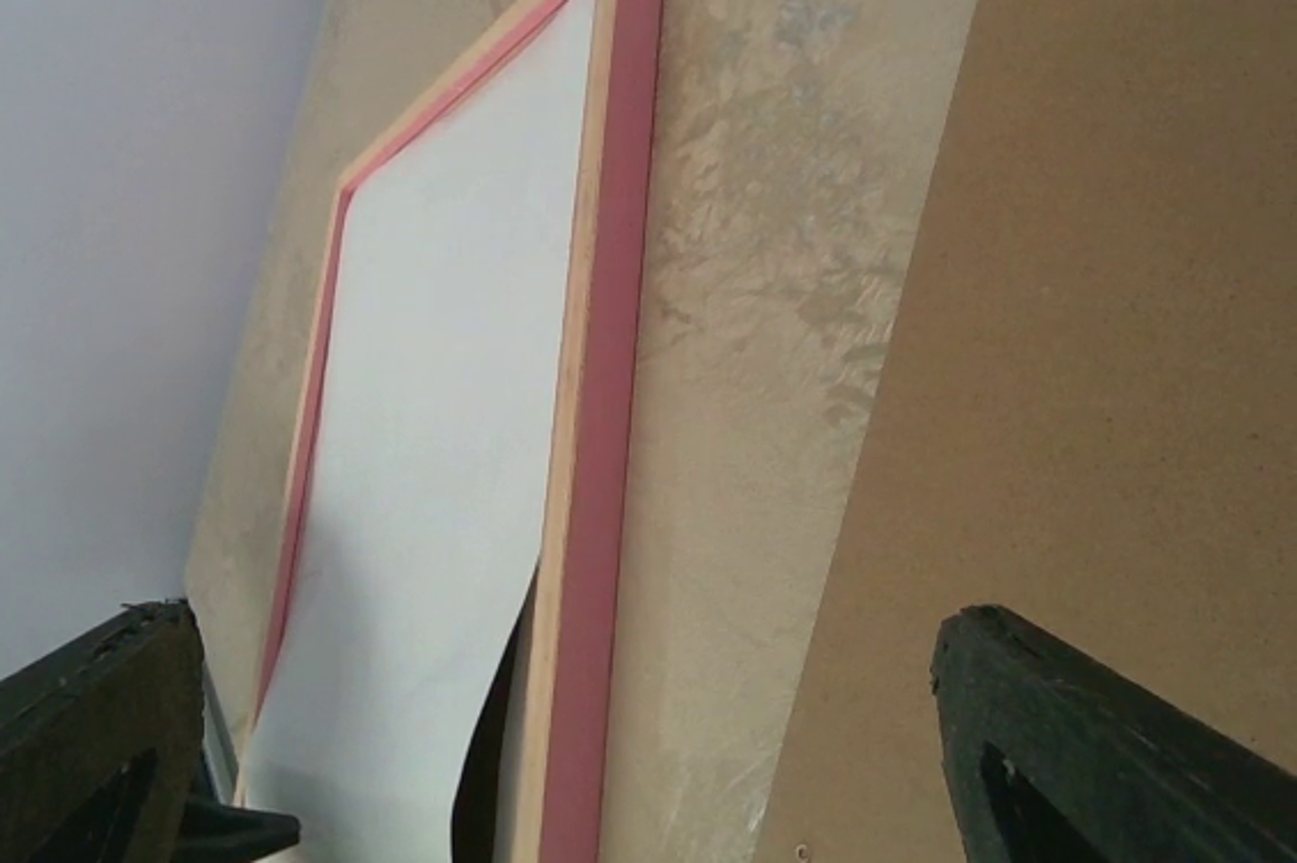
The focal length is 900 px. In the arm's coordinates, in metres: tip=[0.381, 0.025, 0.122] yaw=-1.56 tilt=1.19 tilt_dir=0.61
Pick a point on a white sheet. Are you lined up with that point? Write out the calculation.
White sheet: pixel (432, 453)
Where the gripper would land if lowered vertically: (1115, 691)
Error right in the image ≈ -0.282 m
Error up in the image ≈ 0.114 m
Image right, in the arm's axes = (cos(yaw), sin(yaw)) = (cos(-1.56), sin(-1.56)) = (0.011, -1.000)
Image up, in the arm's axes = (-sin(yaw), cos(yaw)) = (1.000, 0.011)
Move = error right * image right + error up * image up = -0.282 * (0.011, -1.000) + 0.114 * (1.000, 0.011) = (0.111, 0.283) m
New position = tip + move = (0.381, 0.025) + (0.111, 0.283) = (0.492, 0.308) m
Length of the move = sqrt(0.111^2 + 0.283^2) = 0.304 m
Lined up (within 0.02 m)? 0.304 >= 0.02, so no
